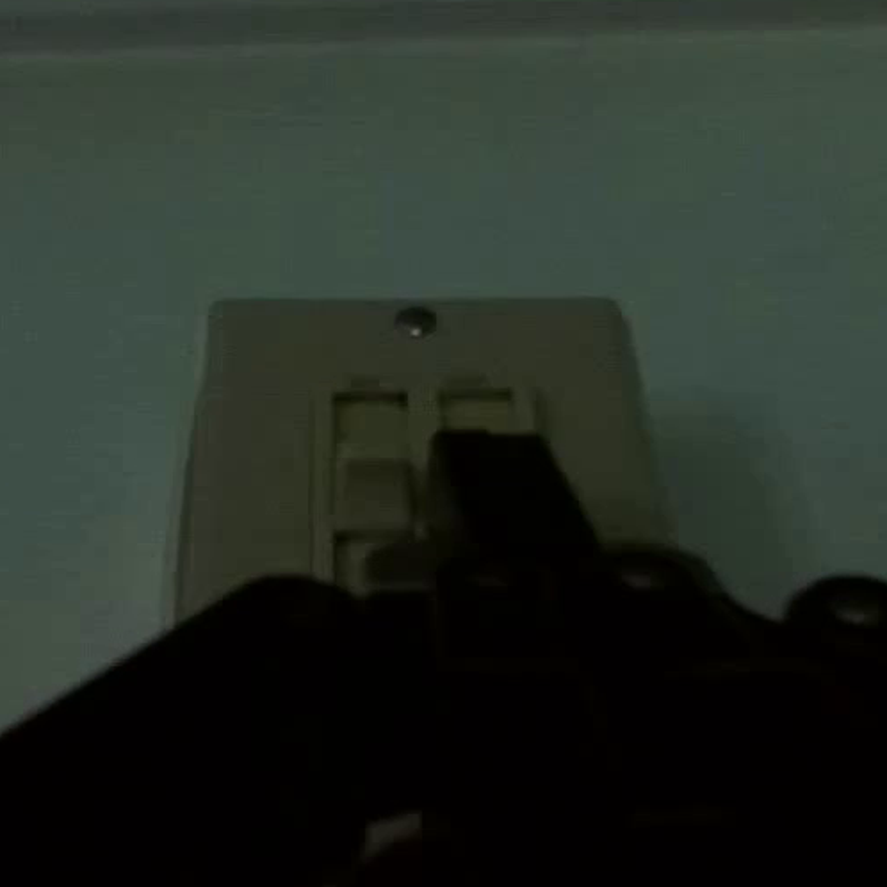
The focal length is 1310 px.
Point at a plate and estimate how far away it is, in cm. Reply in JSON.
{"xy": [268, 463], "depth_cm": 18.4}
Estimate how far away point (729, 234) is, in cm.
27.9
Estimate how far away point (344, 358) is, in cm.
19.8
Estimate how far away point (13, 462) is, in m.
0.248
